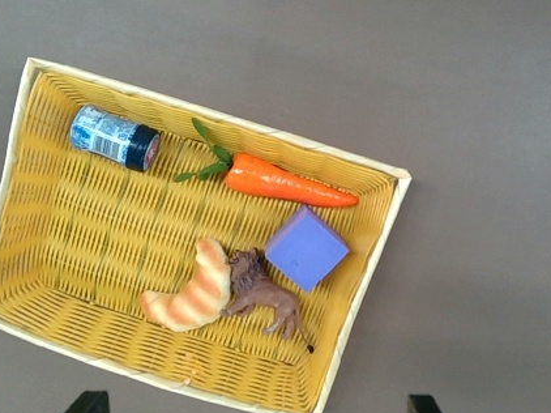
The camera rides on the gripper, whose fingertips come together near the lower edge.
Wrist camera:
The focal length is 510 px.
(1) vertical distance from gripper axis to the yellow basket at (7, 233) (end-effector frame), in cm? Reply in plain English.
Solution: Estimate: 0.8 centimetres up.
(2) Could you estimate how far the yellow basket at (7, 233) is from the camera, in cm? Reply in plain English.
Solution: The depth is 50.3 centimetres.
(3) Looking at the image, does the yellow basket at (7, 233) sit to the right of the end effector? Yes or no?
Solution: No
